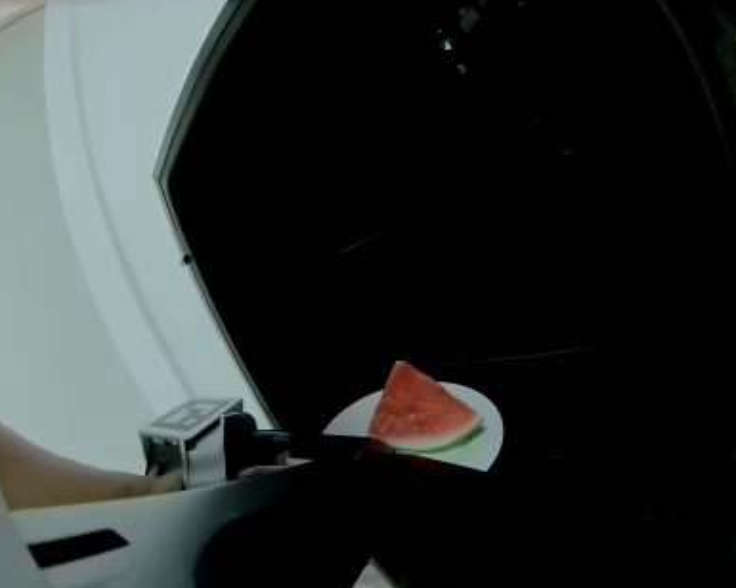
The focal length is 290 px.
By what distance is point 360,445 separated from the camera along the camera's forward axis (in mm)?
188

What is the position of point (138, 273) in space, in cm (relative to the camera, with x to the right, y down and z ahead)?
(-52.1, -5.4, 56.5)

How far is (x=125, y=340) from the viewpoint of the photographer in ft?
1.792

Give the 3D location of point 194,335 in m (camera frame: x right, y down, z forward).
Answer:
(-0.397, 0.088, 0.600)

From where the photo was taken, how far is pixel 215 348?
613 millimetres

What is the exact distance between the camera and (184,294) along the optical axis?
23.57 inches

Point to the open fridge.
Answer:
[629, 178]

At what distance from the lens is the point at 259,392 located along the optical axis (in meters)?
0.285

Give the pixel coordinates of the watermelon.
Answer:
(425, 407)

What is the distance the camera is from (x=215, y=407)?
208 mm

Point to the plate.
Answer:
(488,419)

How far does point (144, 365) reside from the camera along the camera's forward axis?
55.7 centimetres

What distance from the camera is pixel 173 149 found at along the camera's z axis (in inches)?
8.93
